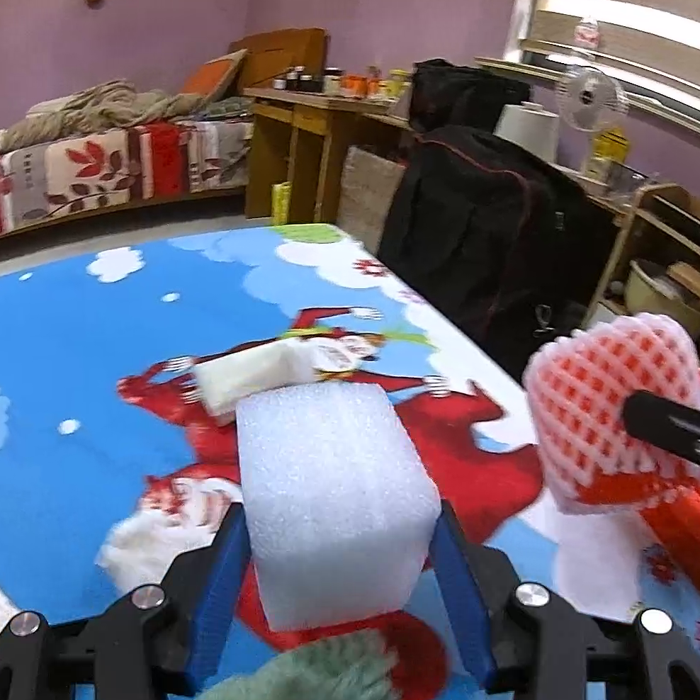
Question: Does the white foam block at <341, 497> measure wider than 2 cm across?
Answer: yes

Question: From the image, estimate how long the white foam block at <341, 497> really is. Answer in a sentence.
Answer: I'd put the white foam block at <341, 497> at 8 cm.

